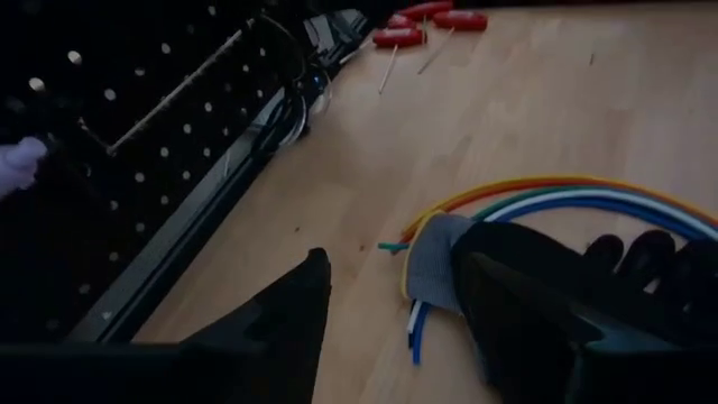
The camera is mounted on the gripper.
1. Is the spot at pixel (609, 66) more in the foreground than the spot at pixel (22, 181)?
no
2. Which one is closer up, the spot at pixel (410, 128) or the spot at pixel (98, 257)?
Looks like the spot at pixel (98, 257).
3. What's the as-the-crow-flies distance from the spot at pixel (410, 128) to the spot at pixel (330, 195)? Round it.
I get 12 centimeters.
